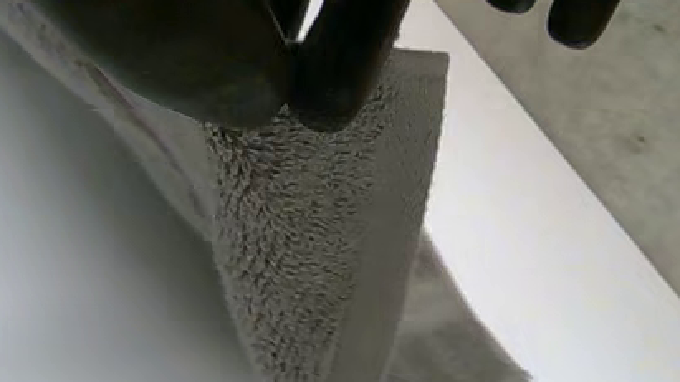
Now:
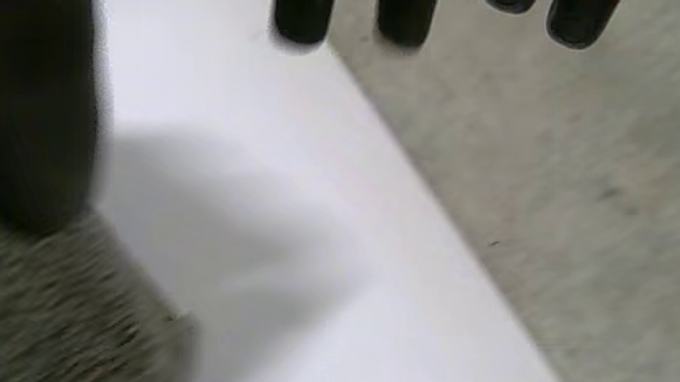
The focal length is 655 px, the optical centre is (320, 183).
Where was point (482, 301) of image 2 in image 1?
out of view
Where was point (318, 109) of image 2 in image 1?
[572, 233]
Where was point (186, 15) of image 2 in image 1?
[490, 196]
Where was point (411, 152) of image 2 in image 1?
[644, 247]
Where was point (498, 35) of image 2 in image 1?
out of view
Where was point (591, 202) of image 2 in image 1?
out of view
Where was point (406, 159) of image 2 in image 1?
[640, 253]
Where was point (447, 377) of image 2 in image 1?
out of view
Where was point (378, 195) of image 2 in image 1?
[616, 288]
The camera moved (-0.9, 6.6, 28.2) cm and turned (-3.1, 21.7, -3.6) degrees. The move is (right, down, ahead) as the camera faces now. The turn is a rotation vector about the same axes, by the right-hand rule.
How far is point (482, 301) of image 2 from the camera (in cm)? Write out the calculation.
Same point in image 1: out of view, so can't triangulate
Depth ≈ 44.3 cm
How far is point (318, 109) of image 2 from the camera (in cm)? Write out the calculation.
Same point in image 1: (572, 233)
Lens distortion: small
Corrected for the turn = (572, 233) rotated by (3.1, -21.7, 3.6) degrees = (310, 202)
Parallax in y = 202 - 109 = 93 px
Pixels from centre = 202 - 183 = 19 px
Depth = (focal length * move down - pixels from centre * move ahead) / parallax = (655 * 6.6 - 19 * 28.2) / 93 = (4323 - 535.8) / 93 = 3787.2 / 93 = 40.7 cm
